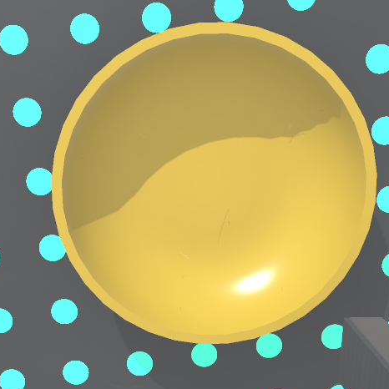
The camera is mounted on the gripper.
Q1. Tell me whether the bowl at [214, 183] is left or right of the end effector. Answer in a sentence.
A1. With respect to the fingers, the bowl is located on the right.

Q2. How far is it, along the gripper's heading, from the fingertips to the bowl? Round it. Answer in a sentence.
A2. The fingertips would come level with the bowl after a forward move of 3 centimetres.

